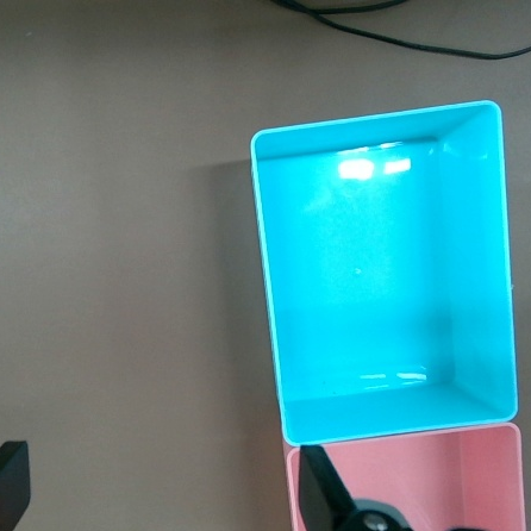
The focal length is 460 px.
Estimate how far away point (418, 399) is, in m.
0.528
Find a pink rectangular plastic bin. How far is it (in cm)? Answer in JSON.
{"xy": [448, 479], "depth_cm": 56.2}
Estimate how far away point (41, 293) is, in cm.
56.0
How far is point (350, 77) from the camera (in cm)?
52.8
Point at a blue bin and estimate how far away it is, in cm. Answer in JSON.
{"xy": [381, 208], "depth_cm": 54.1}
